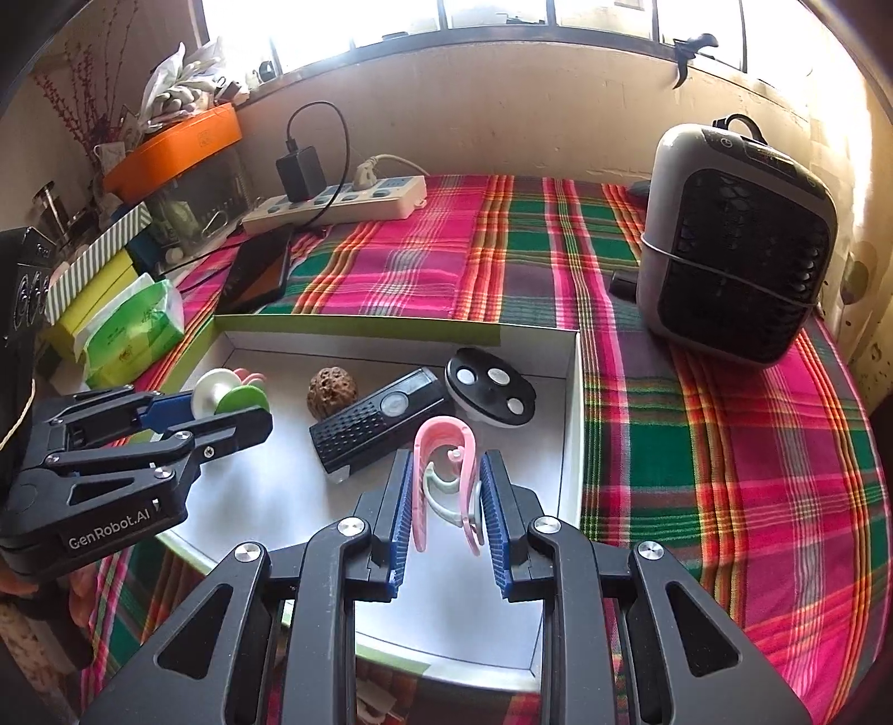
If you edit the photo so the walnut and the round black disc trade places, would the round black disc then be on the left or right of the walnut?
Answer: Left
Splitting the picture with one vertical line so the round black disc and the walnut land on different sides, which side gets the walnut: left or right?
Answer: Left
